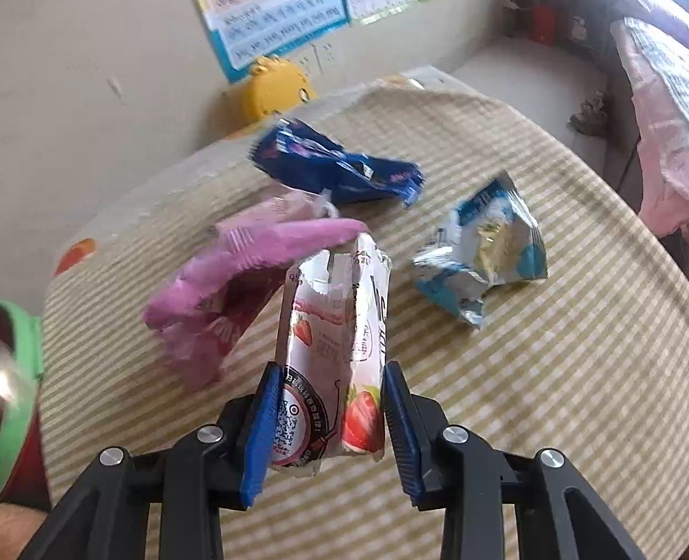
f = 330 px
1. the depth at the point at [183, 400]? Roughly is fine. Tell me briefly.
Approximately 179 millimeters.
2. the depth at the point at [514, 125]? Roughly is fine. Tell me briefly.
Approximately 267 millimeters.
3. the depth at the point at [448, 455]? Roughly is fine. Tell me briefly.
Approximately 69 millimeters.
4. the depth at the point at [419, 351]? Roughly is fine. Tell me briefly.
Approximately 177 millimeters.
